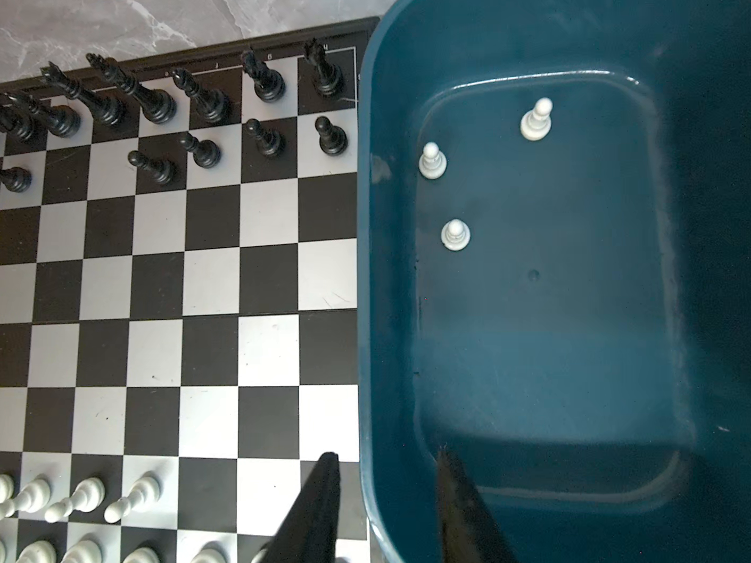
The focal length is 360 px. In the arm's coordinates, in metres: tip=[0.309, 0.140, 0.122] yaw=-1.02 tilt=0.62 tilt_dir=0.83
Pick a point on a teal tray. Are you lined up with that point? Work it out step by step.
Teal tray: at (750, 288)
Where the gripper would land, going straight down: (420, 390)
Error right in the picture ≈ 0.139 m
Error up in the picture ≈ 0.048 m
Picture right, in the arm's axes = (cos(yaw), sin(yaw)) = (cos(-1.02), sin(-1.02)) = (0.523, -0.852)
Picture up, in the arm's axes = (-sin(yaw), cos(yaw)) = (0.852, 0.523)
Move = error right × picture right + error up × picture up = 0.139 × (0.523, -0.852) + 0.048 × (0.852, 0.523) = (0.114, -0.093) m
New position = tip + move = (0.309, 0.140) + (0.114, -0.093) = (0.423, 0.047) m
Distance to move = √(0.114² + (-0.093)²) = 0.147 m
Lined up (within 0.02 m)? 0.147 ≥ 0.02, so no
